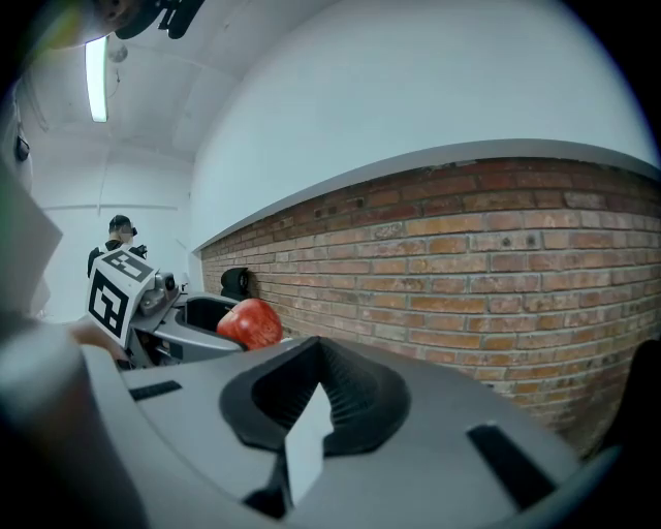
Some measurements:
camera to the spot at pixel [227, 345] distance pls 12.5 cm
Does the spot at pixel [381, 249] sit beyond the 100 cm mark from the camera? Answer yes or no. no
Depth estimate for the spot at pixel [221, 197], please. 92.3 cm
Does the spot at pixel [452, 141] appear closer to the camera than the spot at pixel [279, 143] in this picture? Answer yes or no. yes
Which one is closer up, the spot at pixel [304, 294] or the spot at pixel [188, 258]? the spot at pixel [304, 294]
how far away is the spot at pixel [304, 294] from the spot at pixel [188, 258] 221.6 cm
